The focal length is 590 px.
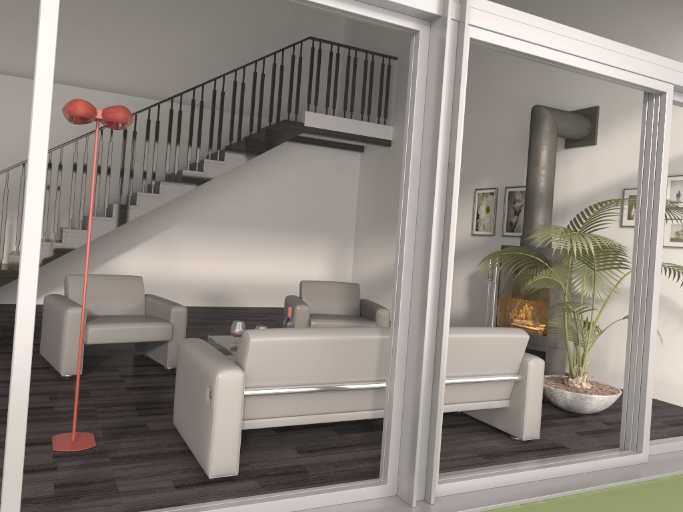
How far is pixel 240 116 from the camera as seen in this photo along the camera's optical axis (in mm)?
8178

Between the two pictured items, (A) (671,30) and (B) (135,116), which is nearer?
(A) (671,30)

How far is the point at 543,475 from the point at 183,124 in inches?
286

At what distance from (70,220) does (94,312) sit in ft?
8.84

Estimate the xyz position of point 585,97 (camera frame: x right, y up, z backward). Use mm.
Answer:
(2473, 1375, -5995)

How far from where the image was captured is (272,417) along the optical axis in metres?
3.01

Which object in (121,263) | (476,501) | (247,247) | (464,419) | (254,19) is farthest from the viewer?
(254,19)

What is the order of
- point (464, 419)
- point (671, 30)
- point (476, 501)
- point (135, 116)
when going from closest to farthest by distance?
1. point (476, 501)
2. point (464, 419)
3. point (671, 30)
4. point (135, 116)

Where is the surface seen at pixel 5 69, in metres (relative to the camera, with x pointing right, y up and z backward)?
(-4.90, 2.38, -8.60)

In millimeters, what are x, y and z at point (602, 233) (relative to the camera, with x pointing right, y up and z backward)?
(2518, -5, -5699)

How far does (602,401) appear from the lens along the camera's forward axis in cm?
430

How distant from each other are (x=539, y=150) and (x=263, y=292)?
5.22m

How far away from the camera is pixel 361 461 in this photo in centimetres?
317

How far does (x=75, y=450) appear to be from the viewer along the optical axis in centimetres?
301

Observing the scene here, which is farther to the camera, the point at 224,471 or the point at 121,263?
the point at 121,263

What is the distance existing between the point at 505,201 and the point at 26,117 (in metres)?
6.29

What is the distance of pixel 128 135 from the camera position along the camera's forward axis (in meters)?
8.45

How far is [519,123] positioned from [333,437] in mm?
4624

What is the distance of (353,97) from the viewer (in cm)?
897

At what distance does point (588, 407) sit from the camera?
4336 millimetres

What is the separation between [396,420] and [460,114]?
143 centimetres

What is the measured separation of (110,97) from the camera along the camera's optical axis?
8.33 m

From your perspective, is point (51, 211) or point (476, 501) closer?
point (476, 501)
